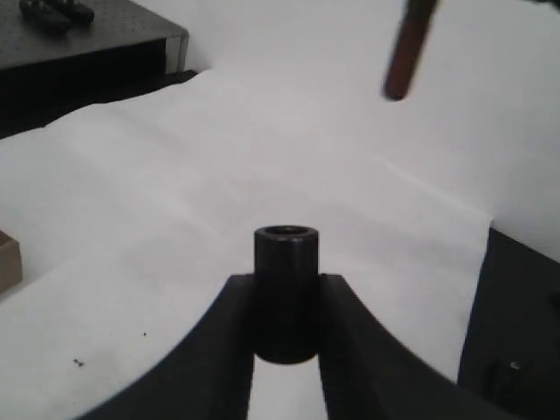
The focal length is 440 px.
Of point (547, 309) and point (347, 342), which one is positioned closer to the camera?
point (347, 342)

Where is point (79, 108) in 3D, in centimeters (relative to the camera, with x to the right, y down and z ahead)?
(-30.0, -15.3, 65.7)

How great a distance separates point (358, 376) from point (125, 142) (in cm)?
59.7

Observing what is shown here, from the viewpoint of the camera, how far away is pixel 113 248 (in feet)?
1.540

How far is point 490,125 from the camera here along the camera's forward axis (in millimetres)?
650

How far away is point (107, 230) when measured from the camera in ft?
1.594

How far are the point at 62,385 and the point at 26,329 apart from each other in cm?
6.2

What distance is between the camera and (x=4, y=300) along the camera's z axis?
0.394m

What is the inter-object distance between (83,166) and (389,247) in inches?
16.11

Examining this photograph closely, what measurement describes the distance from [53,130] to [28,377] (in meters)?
0.350

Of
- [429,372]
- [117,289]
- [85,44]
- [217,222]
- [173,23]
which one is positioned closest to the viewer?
[429,372]

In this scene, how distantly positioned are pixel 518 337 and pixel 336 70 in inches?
18.29

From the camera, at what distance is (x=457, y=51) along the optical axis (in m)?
0.619

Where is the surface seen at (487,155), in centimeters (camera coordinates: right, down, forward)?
(31.8, -8.4, 67.6)

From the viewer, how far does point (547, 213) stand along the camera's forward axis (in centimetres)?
67.9

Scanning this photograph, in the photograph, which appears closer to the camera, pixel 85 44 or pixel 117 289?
pixel 117 289

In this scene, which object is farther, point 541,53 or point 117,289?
point 541,53

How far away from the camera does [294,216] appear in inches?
23.20

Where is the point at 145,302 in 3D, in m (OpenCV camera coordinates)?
(-0.130, 0.089, 0.432)

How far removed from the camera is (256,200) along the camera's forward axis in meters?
0.594

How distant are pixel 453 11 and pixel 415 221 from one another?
0.981ft

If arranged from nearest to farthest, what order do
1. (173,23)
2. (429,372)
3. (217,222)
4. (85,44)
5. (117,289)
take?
(429,372) < (117,289) < (217,222) < (85,44) < (173,23)

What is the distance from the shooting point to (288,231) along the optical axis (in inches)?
4.65
